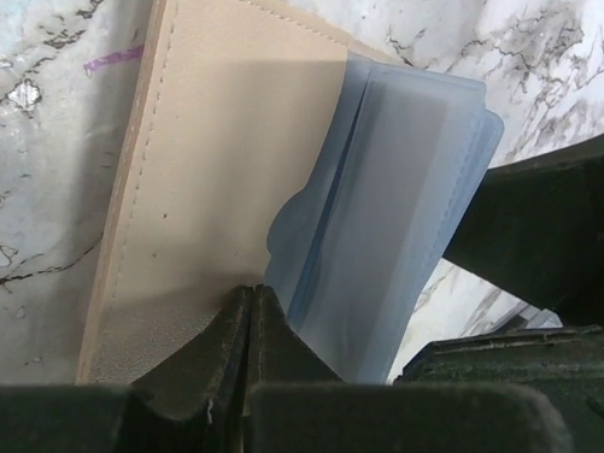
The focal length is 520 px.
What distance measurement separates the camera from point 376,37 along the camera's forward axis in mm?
151

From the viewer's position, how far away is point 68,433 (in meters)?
0.031

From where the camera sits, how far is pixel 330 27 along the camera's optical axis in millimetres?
124

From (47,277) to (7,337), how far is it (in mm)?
14

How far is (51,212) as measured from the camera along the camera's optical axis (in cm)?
9.7

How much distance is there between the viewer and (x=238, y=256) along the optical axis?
134 mm

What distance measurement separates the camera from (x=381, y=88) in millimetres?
134

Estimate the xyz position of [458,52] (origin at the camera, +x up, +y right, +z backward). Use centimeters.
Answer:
(6.3, 5.6, -19.0)

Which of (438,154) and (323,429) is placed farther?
(438,154)

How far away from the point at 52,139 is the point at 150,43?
0.025 meters

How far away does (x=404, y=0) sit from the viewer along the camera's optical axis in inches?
6.04

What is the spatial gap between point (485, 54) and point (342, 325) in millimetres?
128

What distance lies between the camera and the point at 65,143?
0.309ft

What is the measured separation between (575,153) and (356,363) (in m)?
0.099

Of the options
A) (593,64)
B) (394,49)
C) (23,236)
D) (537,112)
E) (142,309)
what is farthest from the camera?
(593,64)

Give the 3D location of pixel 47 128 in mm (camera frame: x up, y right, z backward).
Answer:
(17, -45, -90)

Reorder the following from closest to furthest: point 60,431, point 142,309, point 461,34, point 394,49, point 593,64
point 60,431 → point 142,309 → point 394,49 → point 461,34 → point 593,64

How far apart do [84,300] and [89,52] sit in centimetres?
5.2

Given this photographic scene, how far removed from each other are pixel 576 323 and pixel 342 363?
9.5cm

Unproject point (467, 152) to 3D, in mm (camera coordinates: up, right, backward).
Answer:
(16, 36, -116)

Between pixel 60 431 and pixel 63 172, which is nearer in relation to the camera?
pixel 60 431

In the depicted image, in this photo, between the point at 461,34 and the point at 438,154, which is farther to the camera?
the point at 461,34

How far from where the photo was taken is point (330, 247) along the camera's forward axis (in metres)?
0.150
